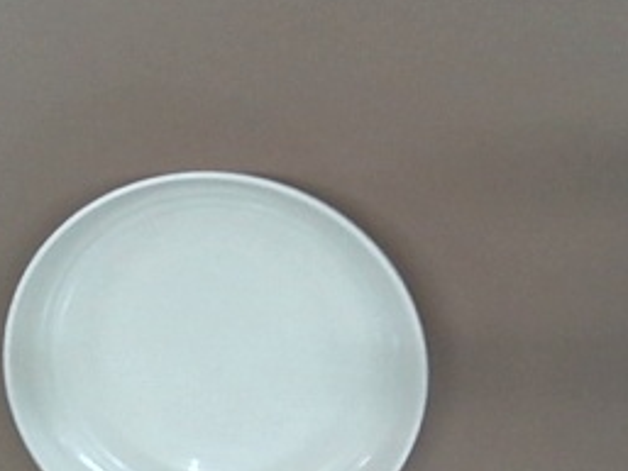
The Euclidean distance from the surface at (x=382, y=394) to the surface at (x=211, y=47) measures 180 millimeters.
The surface at (x=404, y=469) and the surface at (x=370, y=62) are 203 millimeters apart.
From the surface at (x=179, y=91) to the surface at (x=272, y=220) it is 71 millimeters.
The surface at (x=211, y=47) is at a depth of 421 millimeters.
The range from the camera to the surface at (x=272, y=220) is 434 millimeters.
